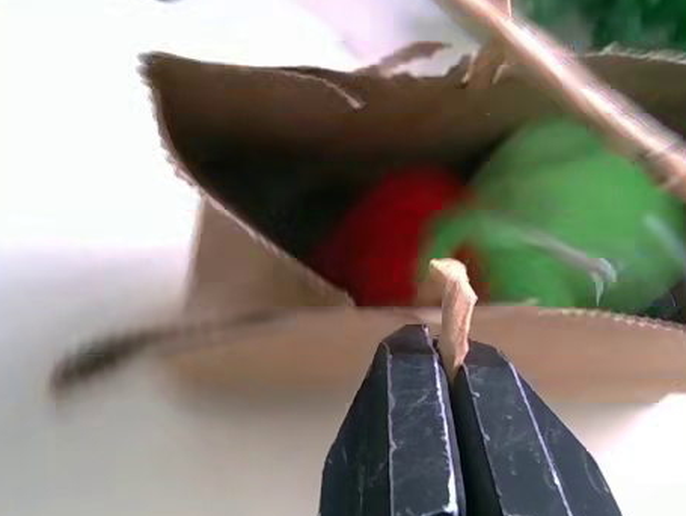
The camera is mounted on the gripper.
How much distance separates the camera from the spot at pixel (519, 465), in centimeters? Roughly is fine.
Roughly 6 centimeters.
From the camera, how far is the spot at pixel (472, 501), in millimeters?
The camera is 61 millimeters from the spot at pixel (472, 501).
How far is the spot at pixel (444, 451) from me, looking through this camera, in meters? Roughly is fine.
0.06 meters or so.
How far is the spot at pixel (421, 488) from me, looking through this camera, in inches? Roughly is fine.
Its depth is about 2 inches.
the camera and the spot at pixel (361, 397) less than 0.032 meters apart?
No.
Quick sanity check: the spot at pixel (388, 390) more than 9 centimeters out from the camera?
No.
